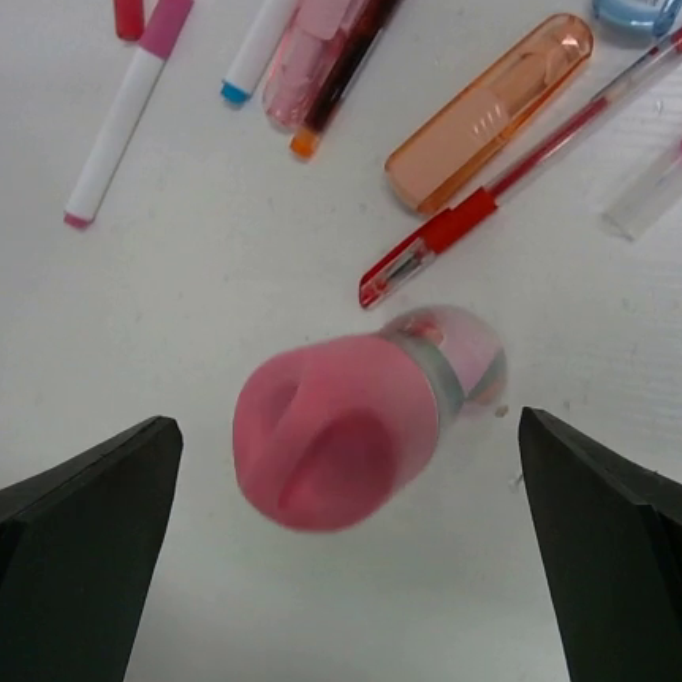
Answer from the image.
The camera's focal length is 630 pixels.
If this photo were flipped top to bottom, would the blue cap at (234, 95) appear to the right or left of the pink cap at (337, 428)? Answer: left
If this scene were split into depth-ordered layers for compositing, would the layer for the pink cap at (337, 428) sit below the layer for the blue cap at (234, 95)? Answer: no
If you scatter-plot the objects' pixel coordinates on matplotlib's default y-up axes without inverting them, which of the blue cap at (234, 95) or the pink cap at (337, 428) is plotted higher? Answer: the pink cap
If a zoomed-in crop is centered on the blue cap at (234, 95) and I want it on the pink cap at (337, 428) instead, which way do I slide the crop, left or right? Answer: right
